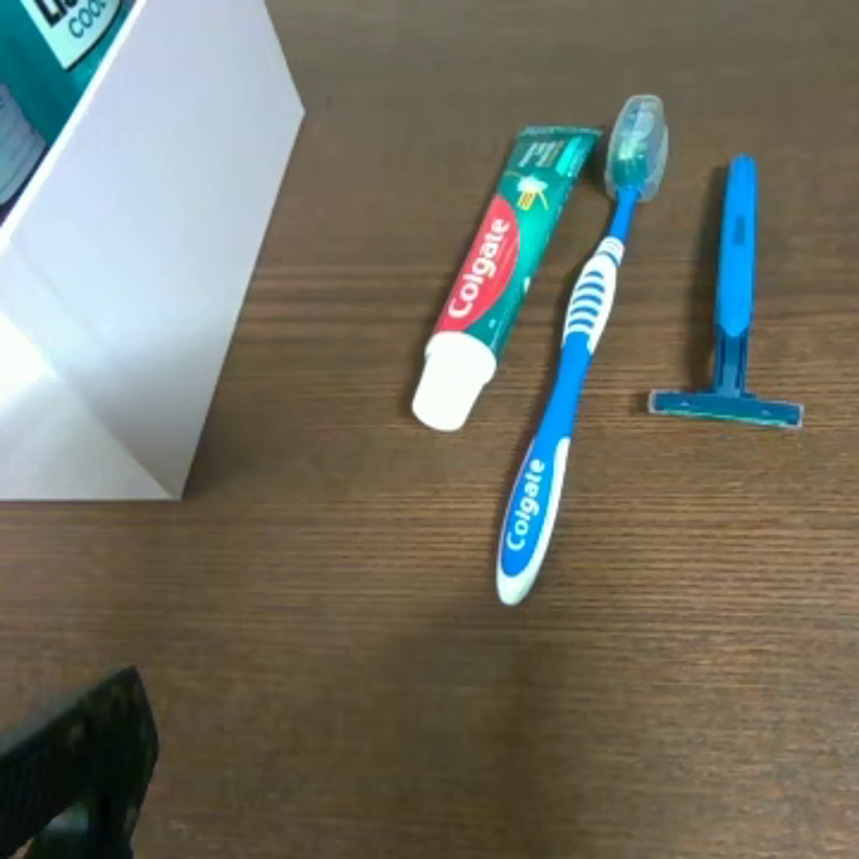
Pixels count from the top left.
To line the gripper up with the toothbrush located at (638, 139) in its own frame, it must move 2 in up.
For the fingers to line up with the blue razor located at (724, 404), the hand should shift 2 in to the right.
From the viewpoint of this photo, the blue razor located at (724, 404) is 9 in away.
Projected onto the approach axis, the distance from the fingertips to the toothbrush located at (638, 139) comes to 9 in.
